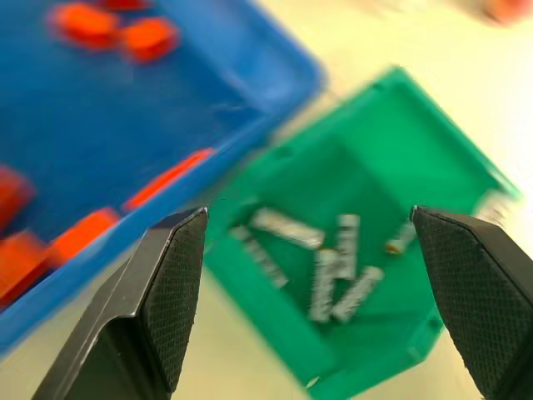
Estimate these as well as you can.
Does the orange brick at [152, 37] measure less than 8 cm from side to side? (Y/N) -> Y.
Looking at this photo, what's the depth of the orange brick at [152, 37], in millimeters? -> The depth is 241 mm.
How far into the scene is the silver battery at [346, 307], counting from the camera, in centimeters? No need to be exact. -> That's 21 cm.
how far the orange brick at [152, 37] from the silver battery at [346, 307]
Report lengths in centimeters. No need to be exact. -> Estimated: 23 cm.
